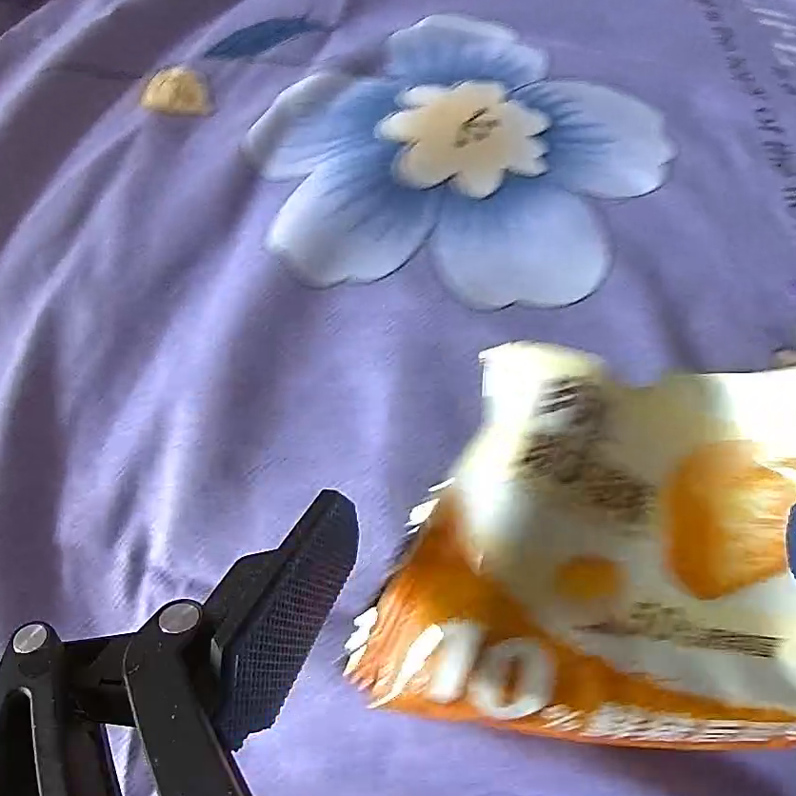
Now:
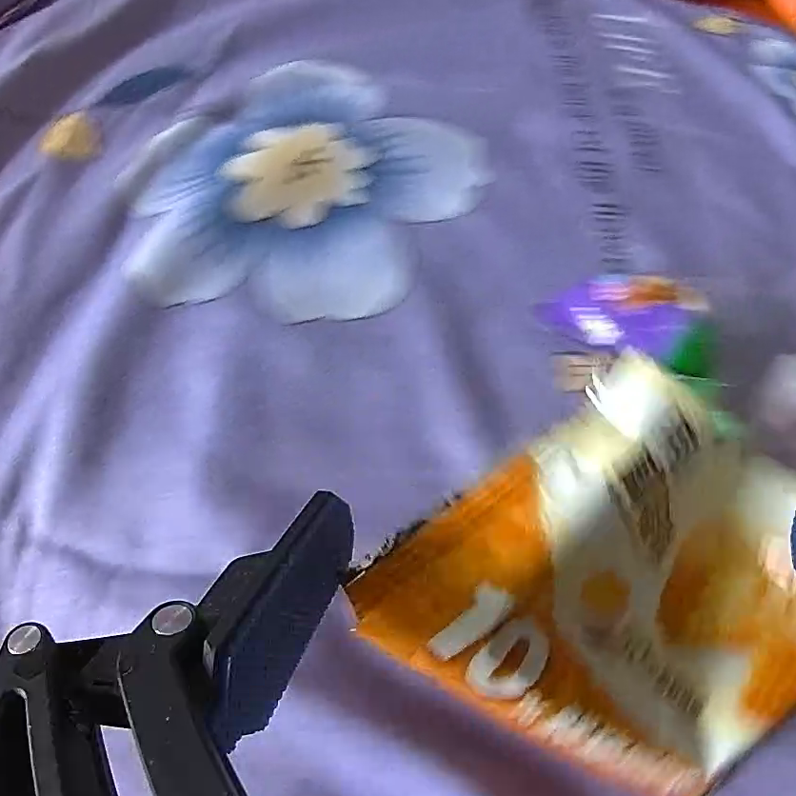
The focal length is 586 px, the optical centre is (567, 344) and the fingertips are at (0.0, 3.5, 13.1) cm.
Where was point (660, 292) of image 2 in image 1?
out of view
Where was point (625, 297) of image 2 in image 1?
out of view
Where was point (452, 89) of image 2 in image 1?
[614, 56]
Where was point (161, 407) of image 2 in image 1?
[322, 409]
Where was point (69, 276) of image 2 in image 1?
[185, 248]
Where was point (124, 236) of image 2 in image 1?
[255, 202]
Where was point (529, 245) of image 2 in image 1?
[728, 228]
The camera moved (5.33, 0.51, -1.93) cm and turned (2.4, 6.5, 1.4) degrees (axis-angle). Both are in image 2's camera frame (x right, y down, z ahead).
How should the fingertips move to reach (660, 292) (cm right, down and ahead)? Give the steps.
In image 1: out of view, so can't triangulate
Depth by eye ≈ 20.8 cm
Right of the camera = (x - centre x) × depth / focal length = (660 - 567) × 20.8 / 586 = 3.3 cm
Down from the camera = (y - centre y) × depth / focal length = (292 - 344) × 20.8 / 586 = -1.8 cm
From the fingertips = (right, down, depth) - fingertips = (3.3, -1.8, 20.8) - (0.0, 3.5, 13.1) = (3.3, -5.3, 7.7) cm
Is that point where the fingertips would close? no
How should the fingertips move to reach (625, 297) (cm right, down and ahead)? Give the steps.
In image 1: out of view, so can't triangulate
Depth by eye ≈ 20.7 cm
Right of the camera = (x - centre x) × depth / focal length = (625 - 567) × 20.7 / 586 = 2.0 cm
Down from the camera = (y - centre y) × depth / focal length = (297 - 344) × 20.7 / 586 = -1.7 cm
From the fingertips = (right, down, depth) - fingertips = (2.0, -1.7, 20.7) - (0.0, 3.5, 13.1) = (2.0, -5.2, 7.6) cm
Is that point where the fingertips would close? no
